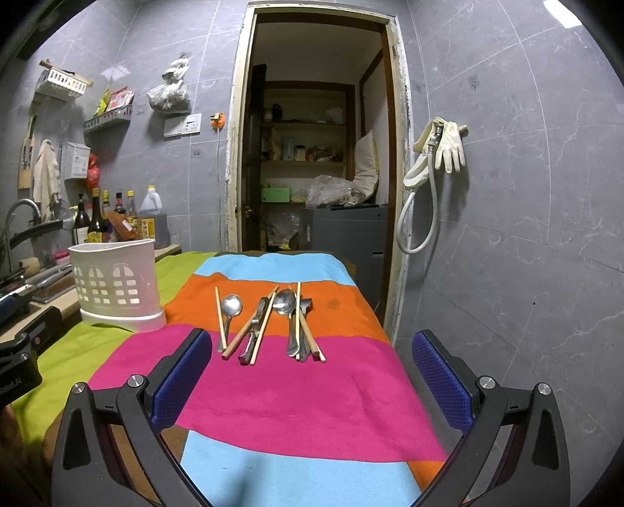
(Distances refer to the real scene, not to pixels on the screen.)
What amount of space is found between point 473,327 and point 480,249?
260 mm

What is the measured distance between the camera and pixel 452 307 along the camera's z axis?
2.565ft

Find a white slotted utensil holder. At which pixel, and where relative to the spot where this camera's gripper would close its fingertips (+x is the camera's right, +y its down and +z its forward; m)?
(117, 287), offset (-0.275, 0.002, 0.130)

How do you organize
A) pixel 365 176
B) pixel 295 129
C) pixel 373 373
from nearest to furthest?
pixel 373 373 → pixel 365 176 → pixel 295 129

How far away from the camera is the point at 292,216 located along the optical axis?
7.086 feet

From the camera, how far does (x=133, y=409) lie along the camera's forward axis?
0.046 meters

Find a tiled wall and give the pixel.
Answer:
[527,254]

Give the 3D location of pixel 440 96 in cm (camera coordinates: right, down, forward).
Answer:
(55.0, -68.8, 72.1)

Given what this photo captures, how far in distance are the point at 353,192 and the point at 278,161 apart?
3.262 ft

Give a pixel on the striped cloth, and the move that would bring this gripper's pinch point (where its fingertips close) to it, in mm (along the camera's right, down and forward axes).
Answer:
(296, 398), offset (-13, 89, 63)

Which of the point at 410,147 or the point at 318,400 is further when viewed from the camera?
the point at 410,147

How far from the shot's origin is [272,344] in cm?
28.6

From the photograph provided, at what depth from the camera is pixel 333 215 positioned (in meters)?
1.300

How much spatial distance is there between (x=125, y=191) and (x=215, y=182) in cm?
45.8

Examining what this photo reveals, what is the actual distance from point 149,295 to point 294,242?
64.30 inches

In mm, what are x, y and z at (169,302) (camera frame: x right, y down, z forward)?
(-257, 76, 382)

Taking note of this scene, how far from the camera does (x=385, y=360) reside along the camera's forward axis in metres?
0.250

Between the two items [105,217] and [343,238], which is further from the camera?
[343,238]

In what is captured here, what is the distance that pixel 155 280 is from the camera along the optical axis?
0.982 feet

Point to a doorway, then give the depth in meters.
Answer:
[312, 156], 2.099 meters

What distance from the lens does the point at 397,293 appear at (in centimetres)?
105.1
